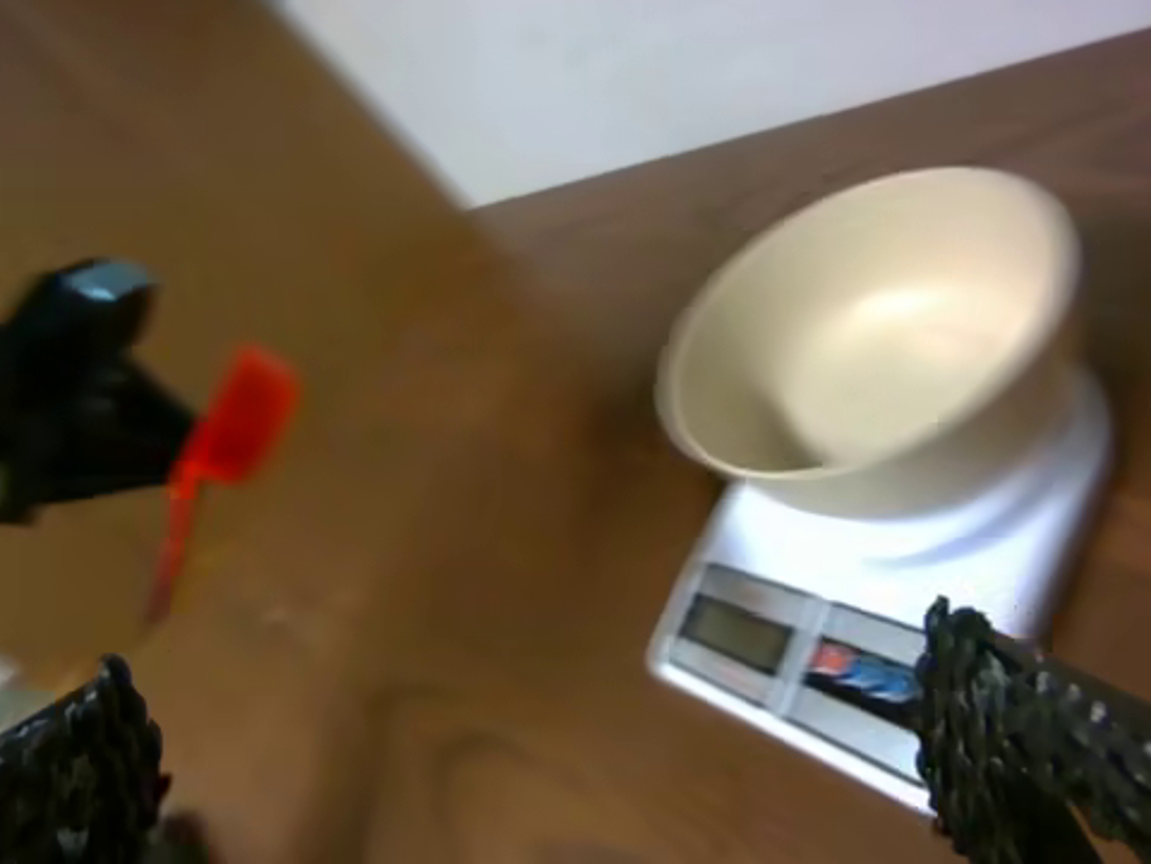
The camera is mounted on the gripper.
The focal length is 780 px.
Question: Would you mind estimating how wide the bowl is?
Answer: 16.6 centimeters.

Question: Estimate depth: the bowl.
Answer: 39.0 centimeters.

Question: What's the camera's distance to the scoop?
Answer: 32.5 centimeters.

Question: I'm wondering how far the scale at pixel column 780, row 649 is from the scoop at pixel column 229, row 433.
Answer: 25.8 centimeters.

